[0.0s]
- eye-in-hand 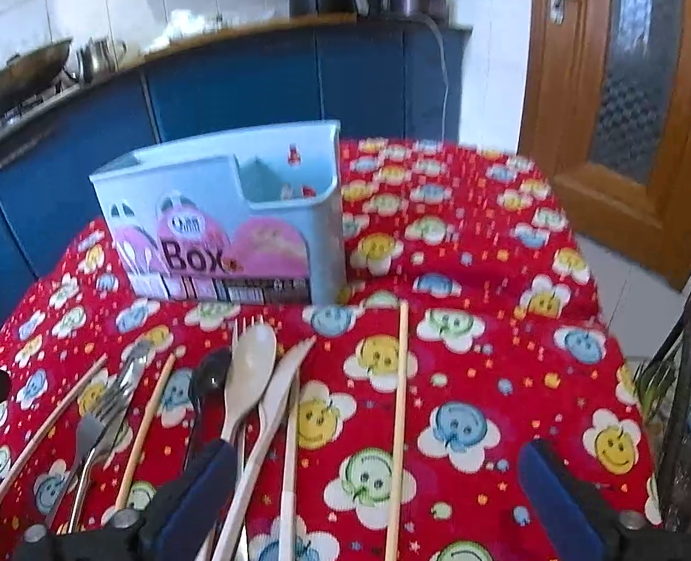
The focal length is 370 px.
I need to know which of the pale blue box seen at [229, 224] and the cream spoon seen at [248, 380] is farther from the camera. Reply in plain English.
The pale blue box, I'd say.
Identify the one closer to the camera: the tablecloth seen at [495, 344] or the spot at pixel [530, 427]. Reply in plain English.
The spot at pixel [530, 427] is closer to the camera.
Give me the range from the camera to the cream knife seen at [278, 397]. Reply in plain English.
Roughly 0.178 m from the viewpoint.
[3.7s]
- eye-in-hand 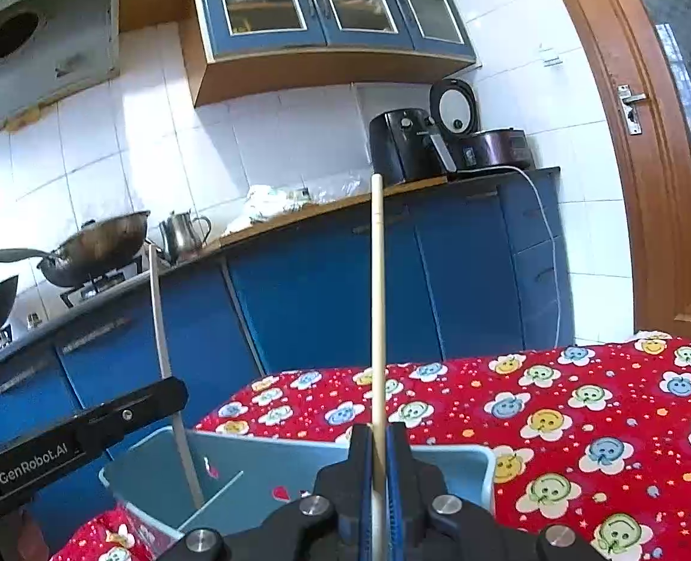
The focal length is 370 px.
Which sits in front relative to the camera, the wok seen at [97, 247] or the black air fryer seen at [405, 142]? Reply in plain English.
The wok is closest.
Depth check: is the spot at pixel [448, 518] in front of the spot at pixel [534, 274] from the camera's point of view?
Yep.
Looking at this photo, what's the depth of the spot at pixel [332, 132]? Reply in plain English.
Roughly 1.358 m from the viewpoint.
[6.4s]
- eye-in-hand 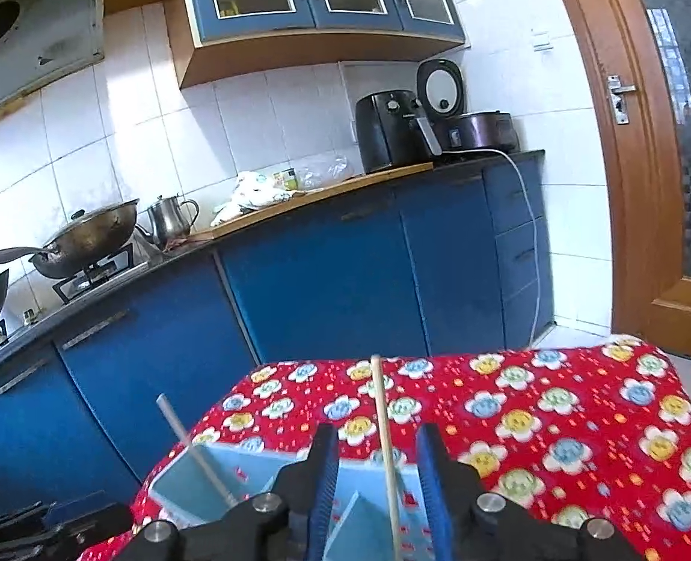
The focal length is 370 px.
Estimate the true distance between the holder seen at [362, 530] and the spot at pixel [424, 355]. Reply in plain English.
roughly 0.904 m
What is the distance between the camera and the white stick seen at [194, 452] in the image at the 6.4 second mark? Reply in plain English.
0.218 m from the camera.
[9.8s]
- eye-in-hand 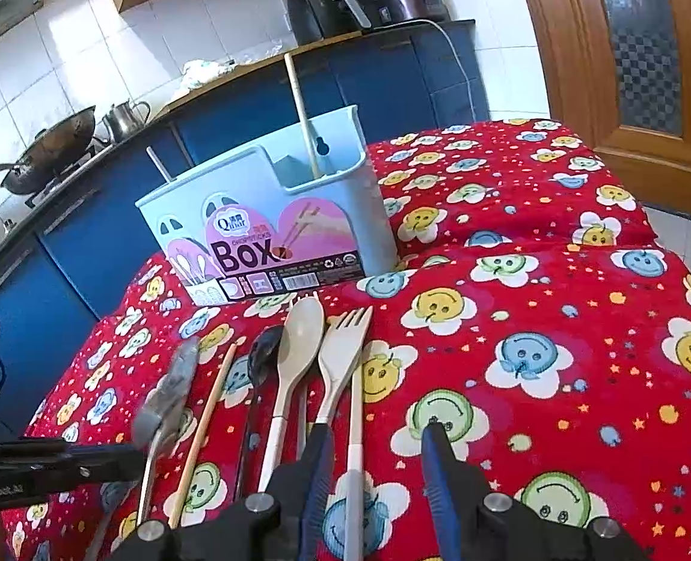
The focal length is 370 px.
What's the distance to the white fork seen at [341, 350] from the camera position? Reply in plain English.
Looks like 0.185 m.
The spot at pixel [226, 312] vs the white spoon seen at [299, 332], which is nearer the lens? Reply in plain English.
The white spoon seen at [299, 332].
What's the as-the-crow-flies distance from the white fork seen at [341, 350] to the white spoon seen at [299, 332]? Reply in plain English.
About 0.031 m apart.
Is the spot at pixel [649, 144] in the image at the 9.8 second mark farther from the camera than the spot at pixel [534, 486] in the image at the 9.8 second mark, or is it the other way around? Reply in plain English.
Farther: the spot at pixel [649, 144] in the image at the 9.8 second mark
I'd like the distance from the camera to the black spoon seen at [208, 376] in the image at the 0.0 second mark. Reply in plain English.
0.188 m, roughly.
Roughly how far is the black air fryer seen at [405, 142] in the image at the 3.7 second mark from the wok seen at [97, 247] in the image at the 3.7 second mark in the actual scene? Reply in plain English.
Looks like 0.932 m.
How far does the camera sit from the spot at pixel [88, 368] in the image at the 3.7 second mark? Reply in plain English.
I'd say 0.558 m.
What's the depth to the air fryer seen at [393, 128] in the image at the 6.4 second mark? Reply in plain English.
1.131 m.
